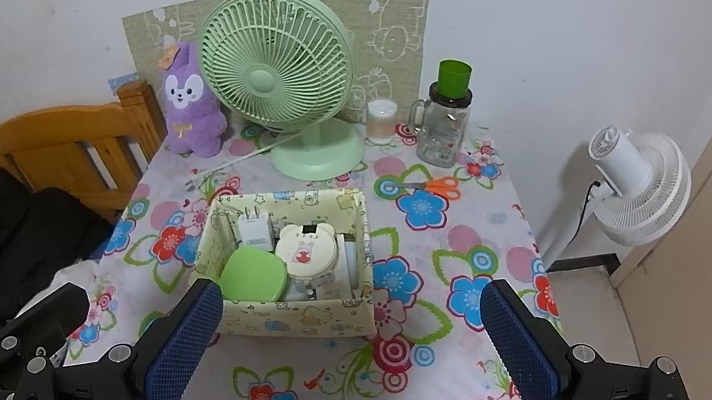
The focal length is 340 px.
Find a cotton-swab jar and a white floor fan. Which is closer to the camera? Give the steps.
Cotton-swab jar: pixel (382, 123), depth ≈ 60.0 cm
White floor fan: pixel (636, 183), depth ≈ 53.8 cm
Comparison: 53.8 < 60.0
Answer: white floor fan
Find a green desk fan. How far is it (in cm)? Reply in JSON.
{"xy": [280, 74], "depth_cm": 38.2}
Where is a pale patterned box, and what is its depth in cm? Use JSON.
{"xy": [294, 318], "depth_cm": 32.1}
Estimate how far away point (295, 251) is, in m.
0.389
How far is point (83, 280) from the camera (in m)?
0.562
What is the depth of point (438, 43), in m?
0.566
